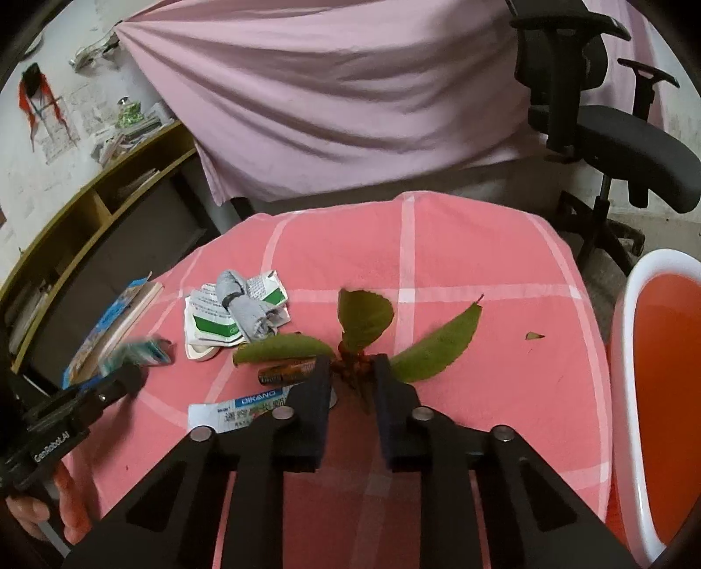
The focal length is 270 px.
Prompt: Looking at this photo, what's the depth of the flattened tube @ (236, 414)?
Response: 12.2cm

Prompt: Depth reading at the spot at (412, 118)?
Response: 67.6cm

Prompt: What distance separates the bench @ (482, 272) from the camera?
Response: 14.4cm

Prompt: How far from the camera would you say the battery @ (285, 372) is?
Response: 13.5cm

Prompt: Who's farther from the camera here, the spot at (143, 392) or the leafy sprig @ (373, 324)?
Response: the spot at (143, 392)

